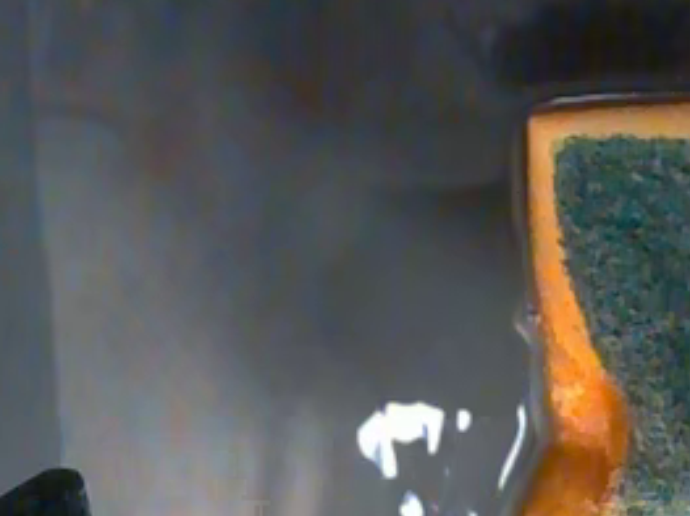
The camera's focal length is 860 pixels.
What's the depth of the spot at [345, 354] in this frame?
a: 8 in
b: 5 in
c: 4 in
b
Distance, the spot at [224, 87] to the spot at [615, 362]?
a: 3 in
b: 2 in
a
How distant is the spot at [345, 354] from the spot at [415, 27]? No need to be exact.
2 in
I'm trying to tell which is farther from the camera, the spot at [216, 140] or the spot at [615, 362].
a: the spot at [216, 140]
b: the spot at [615, 362]
a
Please verify whether the lens is less than 3 in from the spot at [132, 276].
a: Yes
b: No
b
